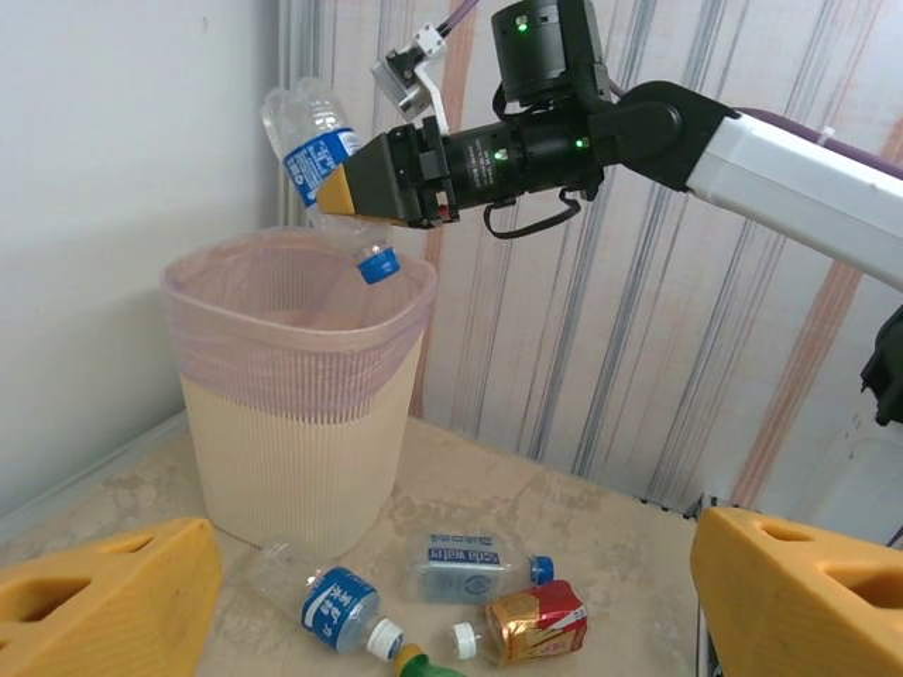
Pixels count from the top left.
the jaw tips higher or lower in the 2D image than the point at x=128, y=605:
higher
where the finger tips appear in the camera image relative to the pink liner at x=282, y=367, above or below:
below
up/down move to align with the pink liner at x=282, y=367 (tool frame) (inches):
7 down
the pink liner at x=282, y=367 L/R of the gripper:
left
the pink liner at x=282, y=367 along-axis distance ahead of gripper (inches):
14
